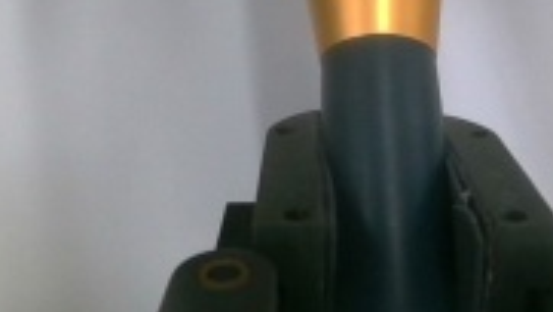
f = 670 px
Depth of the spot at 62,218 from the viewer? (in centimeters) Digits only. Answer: 18.6
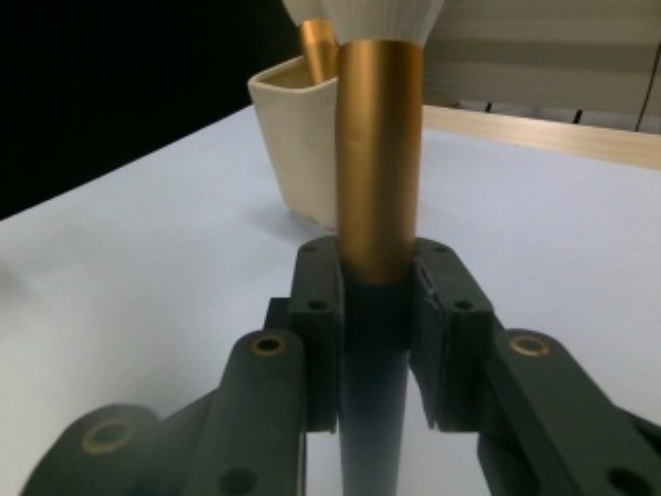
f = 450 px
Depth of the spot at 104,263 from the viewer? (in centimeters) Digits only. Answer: 36.8
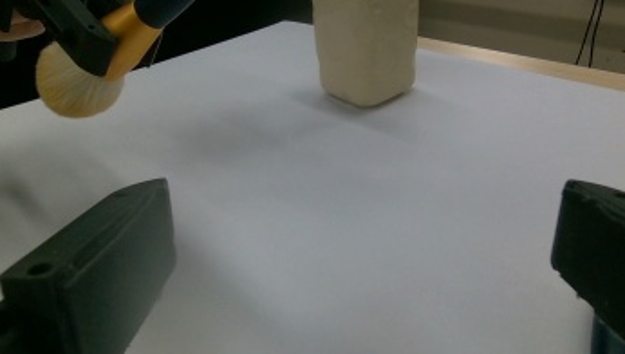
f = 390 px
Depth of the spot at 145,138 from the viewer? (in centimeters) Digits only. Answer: 38.6
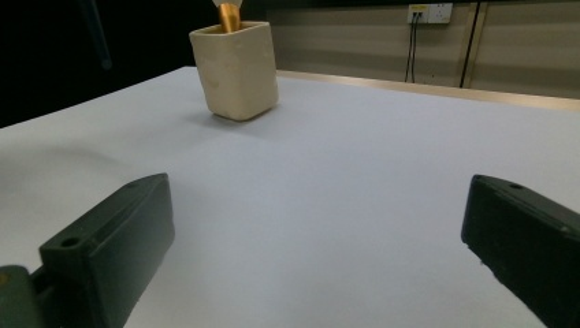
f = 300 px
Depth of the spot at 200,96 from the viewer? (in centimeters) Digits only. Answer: 49.1
